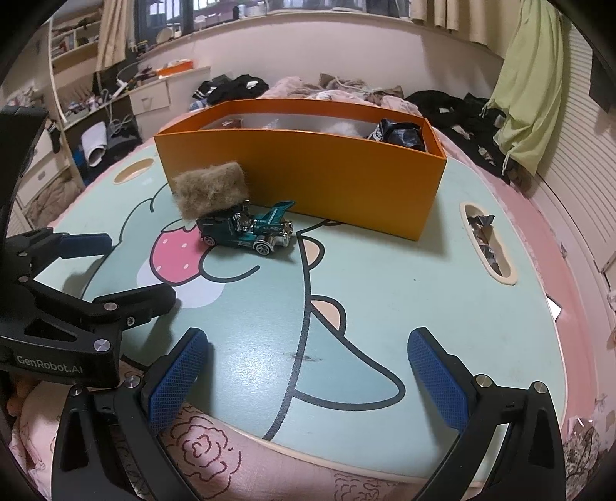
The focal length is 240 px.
Okay, the surface at (213, 412) versus the teal toy car at (246, 229): which one's closer to the camera?
=> the surface at (213, 412)
Give me the depth of the surface at (385, 105).
=> approx. 878 mm
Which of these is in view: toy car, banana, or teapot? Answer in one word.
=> Car
the surface at (175, 234) further than 80 mm from cam
Answer yes or no.
=> yes
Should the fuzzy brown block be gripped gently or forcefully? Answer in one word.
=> Gently
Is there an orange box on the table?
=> Yes, an orange box is on the table.
